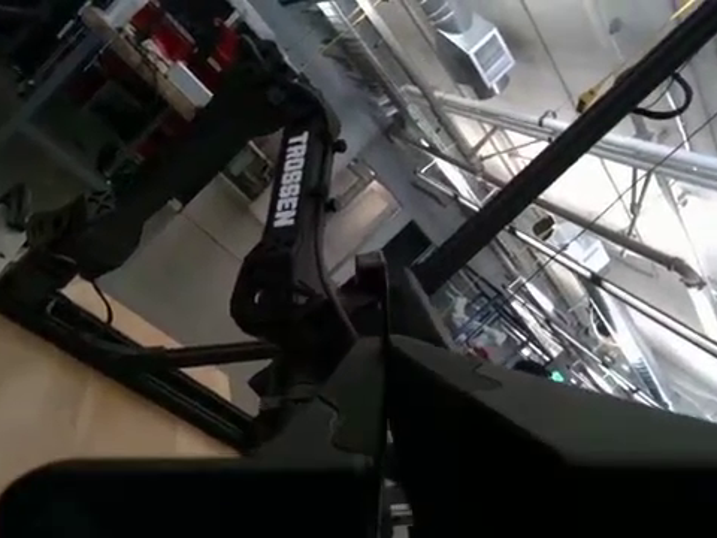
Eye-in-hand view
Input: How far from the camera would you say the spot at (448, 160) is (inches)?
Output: It's roughly 177.0 in from the lens.
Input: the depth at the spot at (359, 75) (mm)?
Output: Around 4439 mm.
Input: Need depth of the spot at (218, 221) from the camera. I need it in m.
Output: That's 4.075 m.
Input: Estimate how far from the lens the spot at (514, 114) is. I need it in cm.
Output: It's about 384.6 cm away.
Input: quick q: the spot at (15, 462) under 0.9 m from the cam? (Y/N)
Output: Y.
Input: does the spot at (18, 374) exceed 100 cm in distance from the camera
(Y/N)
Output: N.
